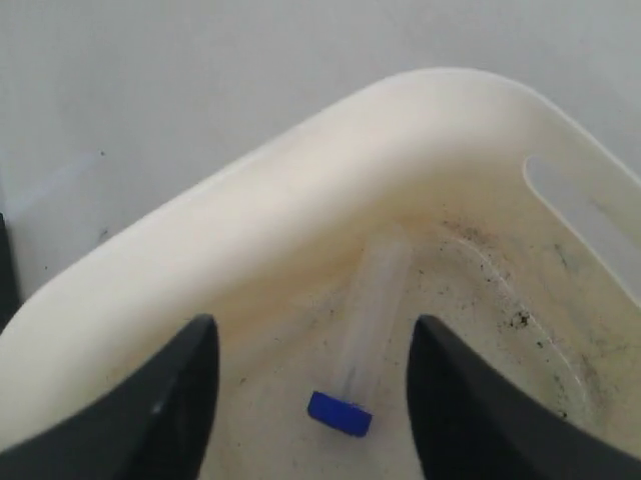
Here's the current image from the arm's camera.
range to point [508, 19] (centimeters):
37.8
sensor-to-blue cap seen at [341, 414] distance (centimeters):
27.9
camera range to point [592, 379] (centimeters):
25.6
measured depth of point [574, 221] (centimeters):
20.1
lens-to-point [556, 90] distance (centimeters):
34.3
z offset point [17, 85] from point [498, 396] (centimeters):
40.4
